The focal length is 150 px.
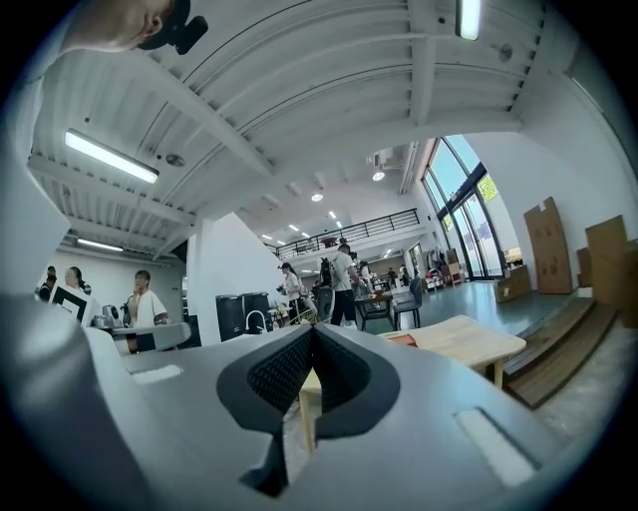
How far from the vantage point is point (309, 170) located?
65.82 inches

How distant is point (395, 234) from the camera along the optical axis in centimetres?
625.5

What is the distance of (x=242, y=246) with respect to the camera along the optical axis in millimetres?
3869

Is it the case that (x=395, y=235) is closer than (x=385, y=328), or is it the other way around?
(x=385, y=328)

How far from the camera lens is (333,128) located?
1387 mm

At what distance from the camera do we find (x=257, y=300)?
10.439ft

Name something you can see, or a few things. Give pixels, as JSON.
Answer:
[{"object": "table", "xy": [464, 340]}]

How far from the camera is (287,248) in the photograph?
751.2 cm

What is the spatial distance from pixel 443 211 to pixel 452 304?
3.585 m

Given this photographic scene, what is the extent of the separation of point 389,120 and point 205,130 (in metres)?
1.960

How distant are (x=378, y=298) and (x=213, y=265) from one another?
103.61 inches

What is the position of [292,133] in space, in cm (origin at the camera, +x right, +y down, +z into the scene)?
(-27.2, -125.9, 137.8)

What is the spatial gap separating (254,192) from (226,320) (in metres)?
2.205

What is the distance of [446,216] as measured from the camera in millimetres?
4362

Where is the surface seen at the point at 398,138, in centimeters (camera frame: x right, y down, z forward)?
(87.9, -122.8, 131.6)

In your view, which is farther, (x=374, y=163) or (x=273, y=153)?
(x=374, y=163)

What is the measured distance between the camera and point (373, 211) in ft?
21.760

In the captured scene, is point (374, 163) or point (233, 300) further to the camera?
point (374, 163)
